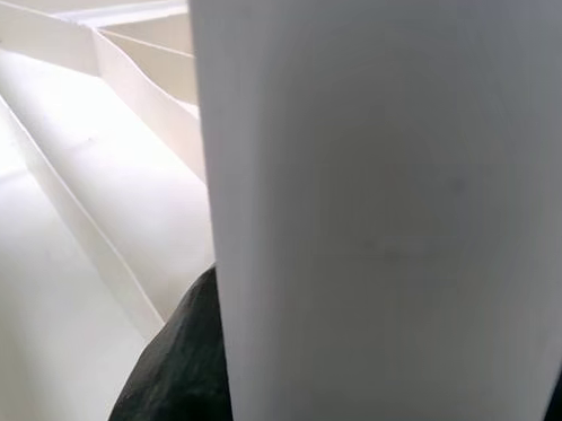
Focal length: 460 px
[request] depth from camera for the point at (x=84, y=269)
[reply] I'd say 7.1 in.
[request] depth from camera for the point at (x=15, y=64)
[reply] I'd say 11.7 in.
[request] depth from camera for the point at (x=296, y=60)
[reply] I'd say 1.9 in.
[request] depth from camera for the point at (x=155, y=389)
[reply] I'd say 2.3 in.
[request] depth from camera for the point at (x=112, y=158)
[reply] I'd say 9.7 in.
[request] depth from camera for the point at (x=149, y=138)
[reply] I'd say 10.2 in.
